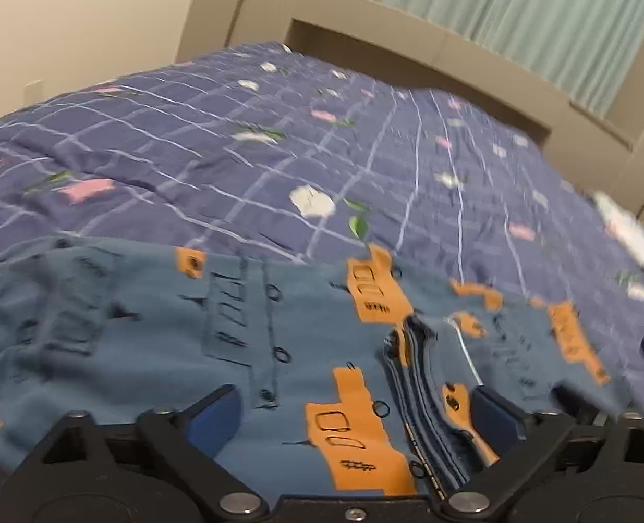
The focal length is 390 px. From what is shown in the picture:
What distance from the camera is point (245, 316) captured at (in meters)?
0.201

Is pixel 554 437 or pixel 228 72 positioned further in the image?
pixel 228 72

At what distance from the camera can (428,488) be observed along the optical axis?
5.82 inches

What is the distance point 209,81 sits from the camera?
1.912 ft

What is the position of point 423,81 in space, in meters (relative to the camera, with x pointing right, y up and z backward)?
(0.473, 0.895, -1.721)

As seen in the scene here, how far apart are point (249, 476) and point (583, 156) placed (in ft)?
6.849

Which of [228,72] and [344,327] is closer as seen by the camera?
[344,327]

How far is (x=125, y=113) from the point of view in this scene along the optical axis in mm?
386

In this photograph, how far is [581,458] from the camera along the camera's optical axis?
0.231 feet

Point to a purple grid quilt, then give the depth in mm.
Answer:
(299,157), 425 mm

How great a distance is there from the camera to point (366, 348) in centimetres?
22.0

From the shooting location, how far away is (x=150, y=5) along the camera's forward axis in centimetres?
130.0

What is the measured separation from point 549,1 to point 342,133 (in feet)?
6.745

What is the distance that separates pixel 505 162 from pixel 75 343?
0.849 metres

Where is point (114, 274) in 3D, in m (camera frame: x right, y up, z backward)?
(-0.095, -0.004, -0.161)

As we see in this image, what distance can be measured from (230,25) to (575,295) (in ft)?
6.171

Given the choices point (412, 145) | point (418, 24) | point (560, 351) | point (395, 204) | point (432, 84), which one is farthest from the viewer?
point (432, 84)

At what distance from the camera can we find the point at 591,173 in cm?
163.3
